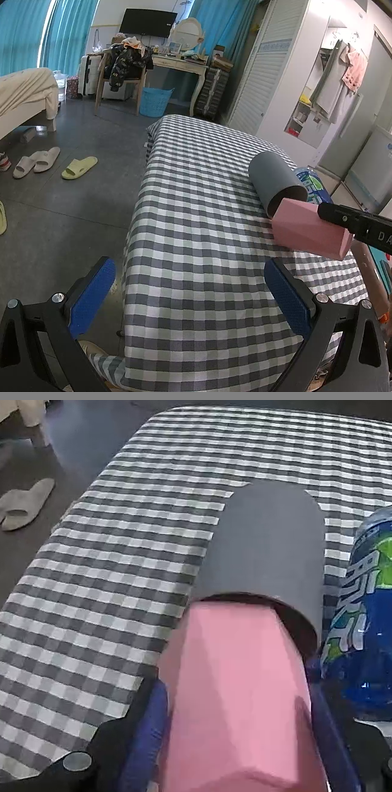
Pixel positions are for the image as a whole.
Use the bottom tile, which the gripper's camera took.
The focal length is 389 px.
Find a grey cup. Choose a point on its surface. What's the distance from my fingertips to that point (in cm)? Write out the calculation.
Where the fingertips would meet: pixel (243, 695), depth ≈ 12.9 cm
Grey cup: pixel (271, 551), depth ≈ 18.9 cm
Forward = object depth − fingertip depth = 18.9 − 12.9 = 6.0 cm
Right of the fingertips ≈ 1.4 cm
Down from the fingertips ≈ -5.5 cm
Distance = √(forward² + right² + down²) = √(6.0² + 1.4² + (-5.5)²) = 8.3 cm
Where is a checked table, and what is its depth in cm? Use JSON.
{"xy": [89, 607], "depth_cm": 25.6}
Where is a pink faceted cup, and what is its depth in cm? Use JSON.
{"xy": [240, 726], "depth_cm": 10.8}
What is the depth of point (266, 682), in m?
0.125
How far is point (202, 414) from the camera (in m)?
0.456
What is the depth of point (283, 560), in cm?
18.8
